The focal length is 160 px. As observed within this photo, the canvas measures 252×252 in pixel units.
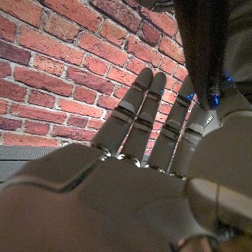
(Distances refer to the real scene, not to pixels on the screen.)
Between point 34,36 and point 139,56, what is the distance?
362mm

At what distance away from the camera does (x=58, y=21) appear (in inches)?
23.66

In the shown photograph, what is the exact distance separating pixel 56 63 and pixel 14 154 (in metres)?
1.17

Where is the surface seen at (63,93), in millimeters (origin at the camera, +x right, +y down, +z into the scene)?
(-243, -124, 747)

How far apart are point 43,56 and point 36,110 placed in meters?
0.21

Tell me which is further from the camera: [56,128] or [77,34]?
[56,128]

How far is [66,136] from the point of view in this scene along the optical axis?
0.86 m

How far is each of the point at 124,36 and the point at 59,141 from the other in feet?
1.80

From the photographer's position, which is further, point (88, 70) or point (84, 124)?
point (84, 124)

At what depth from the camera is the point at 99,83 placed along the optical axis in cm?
75.5

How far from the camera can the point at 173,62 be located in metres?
0.76

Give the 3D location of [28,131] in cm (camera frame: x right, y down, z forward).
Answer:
(-40.0, 2.4, 80.5)

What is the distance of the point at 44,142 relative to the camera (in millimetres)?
852

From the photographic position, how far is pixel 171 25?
674mm

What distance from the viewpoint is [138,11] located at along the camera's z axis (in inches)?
24.38

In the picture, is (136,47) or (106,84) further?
(106,84)

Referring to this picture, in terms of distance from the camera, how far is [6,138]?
803 millimetres
